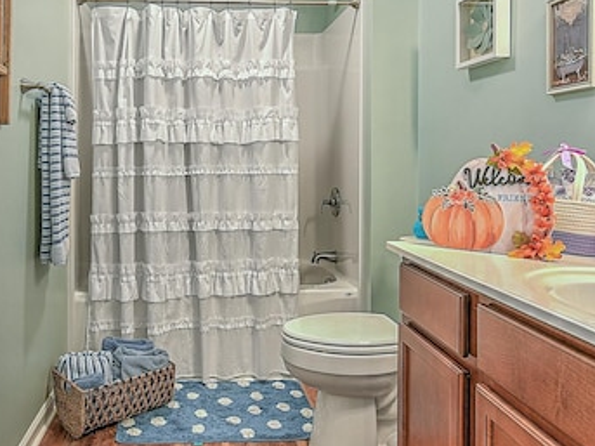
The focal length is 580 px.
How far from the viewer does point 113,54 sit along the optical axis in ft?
8.75

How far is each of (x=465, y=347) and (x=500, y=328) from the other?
6.5 inches

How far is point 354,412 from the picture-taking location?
2.17m

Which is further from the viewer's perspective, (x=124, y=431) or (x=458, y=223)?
(x=124, y=431)

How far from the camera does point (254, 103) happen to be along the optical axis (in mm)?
2810

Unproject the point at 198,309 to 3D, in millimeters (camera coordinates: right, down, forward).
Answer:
(-501, 429, 2920)

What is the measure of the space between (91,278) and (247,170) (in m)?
0.91

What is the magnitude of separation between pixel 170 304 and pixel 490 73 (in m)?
1.77

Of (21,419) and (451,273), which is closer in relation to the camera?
(451,273)

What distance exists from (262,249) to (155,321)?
2.07 feet

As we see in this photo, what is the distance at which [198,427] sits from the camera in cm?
241

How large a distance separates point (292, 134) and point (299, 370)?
119cm

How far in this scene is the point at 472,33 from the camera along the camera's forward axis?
2193 mm

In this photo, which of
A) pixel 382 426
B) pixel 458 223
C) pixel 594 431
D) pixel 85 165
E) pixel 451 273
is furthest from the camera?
pixel 85 165

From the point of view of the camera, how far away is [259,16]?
280cm

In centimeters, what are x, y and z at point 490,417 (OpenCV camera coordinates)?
(37, 37, 121)

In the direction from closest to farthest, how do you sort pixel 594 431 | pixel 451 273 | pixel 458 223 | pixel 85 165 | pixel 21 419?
pixel 594 431 → pixel 451 273 → pixel 458 223 → pixel 21 419 → pixel 85 165

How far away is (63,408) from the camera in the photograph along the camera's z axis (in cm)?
232

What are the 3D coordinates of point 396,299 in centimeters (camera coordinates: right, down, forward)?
(43, 33, 268)

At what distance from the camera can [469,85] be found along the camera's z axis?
7.52 ft

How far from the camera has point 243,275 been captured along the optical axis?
114 inches

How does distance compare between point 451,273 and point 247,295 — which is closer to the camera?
point 451,273

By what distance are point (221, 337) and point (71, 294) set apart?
0.76m
